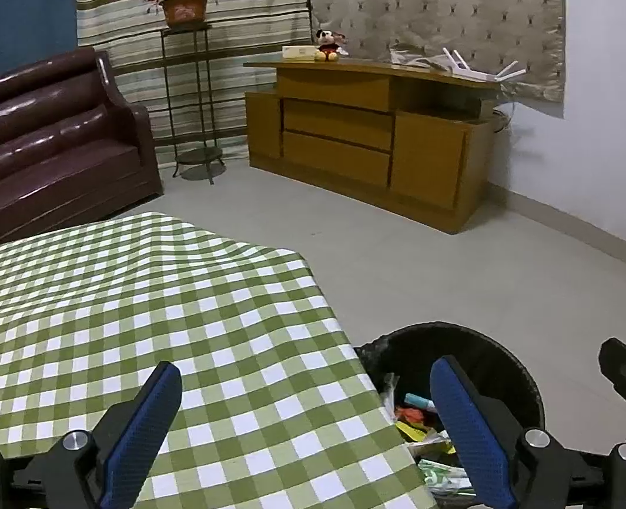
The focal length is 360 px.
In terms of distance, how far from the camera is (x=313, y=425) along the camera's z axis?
0.19 meters

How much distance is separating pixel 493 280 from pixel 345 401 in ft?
4.09

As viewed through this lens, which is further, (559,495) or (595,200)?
(595,200)

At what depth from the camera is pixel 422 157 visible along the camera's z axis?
143.0cm

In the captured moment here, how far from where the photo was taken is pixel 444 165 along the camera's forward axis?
1382 mm

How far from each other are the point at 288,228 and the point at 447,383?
4.911ft

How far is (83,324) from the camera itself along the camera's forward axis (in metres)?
0.25

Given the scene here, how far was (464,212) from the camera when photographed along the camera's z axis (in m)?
1.53

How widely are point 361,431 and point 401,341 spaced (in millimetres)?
221

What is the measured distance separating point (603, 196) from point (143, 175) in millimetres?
2393

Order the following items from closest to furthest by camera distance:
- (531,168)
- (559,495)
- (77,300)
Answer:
(559,495) < (77,300) < (531,168)

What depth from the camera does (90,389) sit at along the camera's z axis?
0.20 meters

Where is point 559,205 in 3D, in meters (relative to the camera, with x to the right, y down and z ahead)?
(1.274, -0.266, 1.547)

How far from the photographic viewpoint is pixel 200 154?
2108 millimetres

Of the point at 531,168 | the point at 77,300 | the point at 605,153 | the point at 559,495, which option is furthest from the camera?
the point at 531,168

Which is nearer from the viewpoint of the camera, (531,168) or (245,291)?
(245,291)

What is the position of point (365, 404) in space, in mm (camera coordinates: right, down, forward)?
(31, 89, 201)

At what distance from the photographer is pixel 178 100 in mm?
1988

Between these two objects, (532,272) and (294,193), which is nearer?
(532,272)

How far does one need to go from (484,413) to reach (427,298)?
1.16 metres

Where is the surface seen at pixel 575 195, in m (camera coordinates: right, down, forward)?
(1.324, -0.313, 1.466)

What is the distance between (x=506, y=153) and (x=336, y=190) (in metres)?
0.93

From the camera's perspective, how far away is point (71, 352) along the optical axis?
231 millimetres
